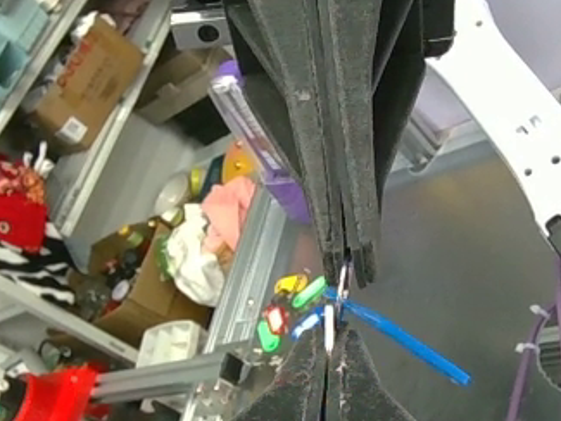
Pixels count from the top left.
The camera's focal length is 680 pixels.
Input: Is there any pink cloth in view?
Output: Yes, there is.
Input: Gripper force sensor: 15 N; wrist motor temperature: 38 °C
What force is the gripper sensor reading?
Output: 15 N
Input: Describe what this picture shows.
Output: Dark gripper fingers reach over a grey surface with small colourful tags and a blue strip, next to metal shelves cluttered with boxes and cloth.
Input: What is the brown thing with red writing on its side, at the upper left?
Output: It is a cardboard box.
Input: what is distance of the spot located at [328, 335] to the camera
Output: About 13.9cm.
